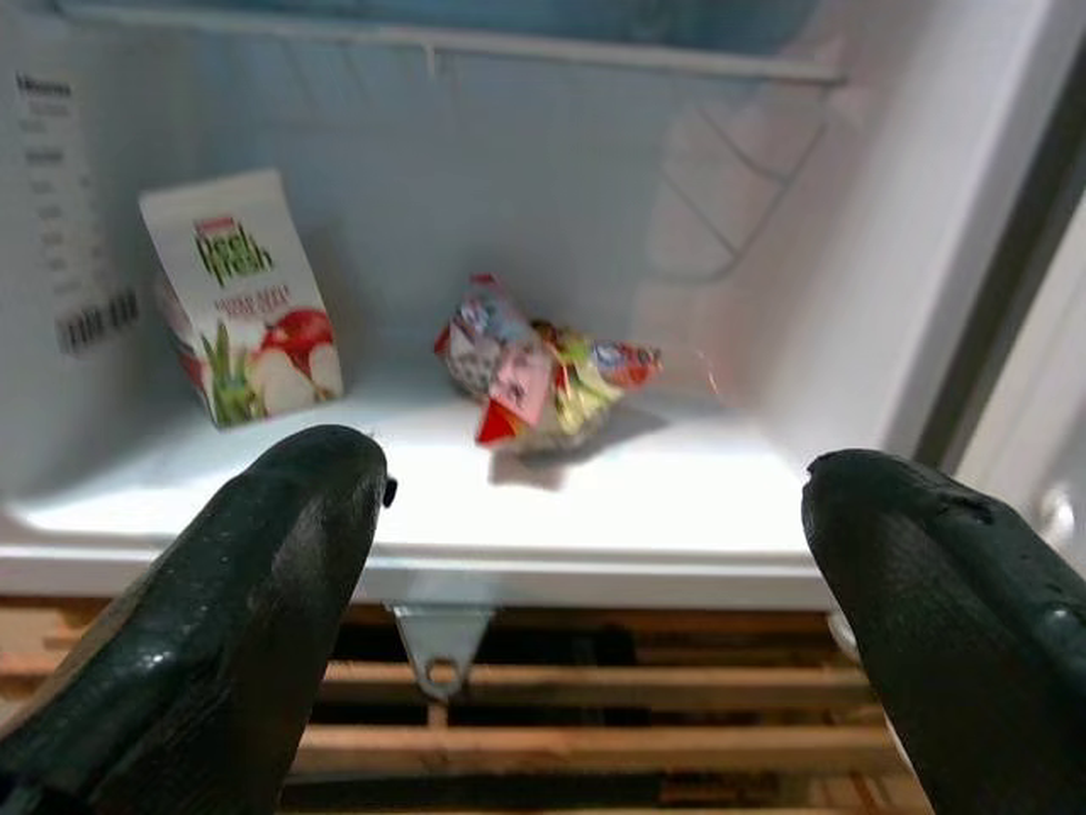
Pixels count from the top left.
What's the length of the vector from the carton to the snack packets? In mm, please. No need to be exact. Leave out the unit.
151
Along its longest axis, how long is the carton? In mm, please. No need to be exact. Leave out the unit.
118
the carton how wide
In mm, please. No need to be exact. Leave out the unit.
72
